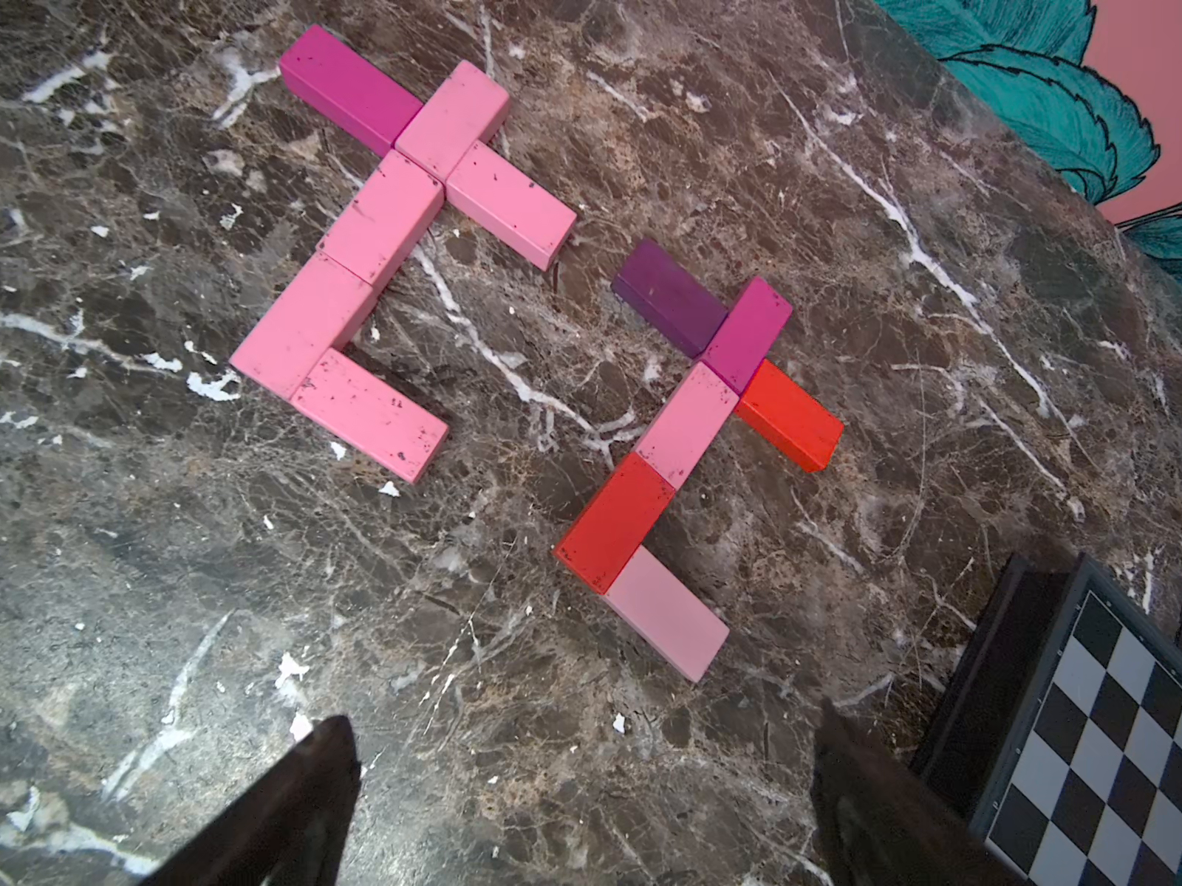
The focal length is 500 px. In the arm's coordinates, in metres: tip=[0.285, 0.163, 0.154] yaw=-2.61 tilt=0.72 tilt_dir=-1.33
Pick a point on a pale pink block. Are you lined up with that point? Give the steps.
Pale pink block: at (649, 598)
Spot straight below the gripper: (510, 642)
Gap right in the image ≈ 0.063 m
Gap up in the image ≈ 0.019 m
Image right, in the arm's axes = (cos(yaw), sin(yaw)) = (cos(-2.61), sin(-2.61)) = (-0.862, -0.507)
Image up, in the arm's axes = (-sin(yaw), cos(yaw)) = (0.507, -0.862)
Move = gap right · image right + gap up · image up = 0.063 · (-0.862, -0.507) + 0.019 · (0.507, -0.862) = (-0.045, -0.048) m
Goal = tip + move = (0.285, 0.163) + (-0.045, -0.048) = (0.240, 0.115) m
Length of the move = √((-0.045)² + (-0.048)²) = 0.066 m
Lined up (within 0.02 m)? 0.066 ≥ 0.02, so no
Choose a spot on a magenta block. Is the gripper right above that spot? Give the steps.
Magenta block: at (747, 334)
Spot straight below the gripper: (510, 642)
Gap right in the image ≈ 0.121 m
Gap up in the image ≈ 0.149 m
Image right, in the arm's axes = (cos(yaw), sin(yaw)) = (cos(-2.61), sin(-2.61)) = (-0.862, -0.507)
Image up, in the arm's axes = (-sin(yaw), cos(yaw)) = (0.507, -0.862)
Move = gap right · image right + gap up · image up = 0.121 · (-0.862, -0.507) + 0.149 · (0.507, -0.862) = (-0.029, -0.190) m
Goal = tip + move = (0.285, 0.163) + (-0.029, -0.190) = (0.256, -0.027) m
Length of the move = √((-0.029)² + (-0.190)²) = 0.192 m
Lined up (within 0.02 m)? 0.192 ≥ 0.02, so no
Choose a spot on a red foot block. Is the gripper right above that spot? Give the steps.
Red foot block: at (600, 543)
Spot straight below the gripper: (510, 642)
Gap right in the image ≈ 0.039 m
Gap up in the image ≈ 0.042 m
Image right, in the arm's axes = (cos(yaw), sin(yaw)) = (cos(-2.61), sin(-2.61)) = (-0.862, -0.507)
Image up, in the arm's axes = (-sin(yaw), cos(yaw)) = (0.507, -0.862)
Move = gap right · image right + gap up · image up = 0.039 · (-0.862, -0.507) + 0.042 · (0.507, -0.862) = (-0.012, -0.056) m
Goal = tip + move = (0.285, 0.163) + (-0.012, -0.056) = (0.273, 0.107) m
Length of the move = √((-0.012)² + (-0.056)²) = 0.057 m
Lined up (within 0.02 m)? 0.057 ≥ 0.02, so no
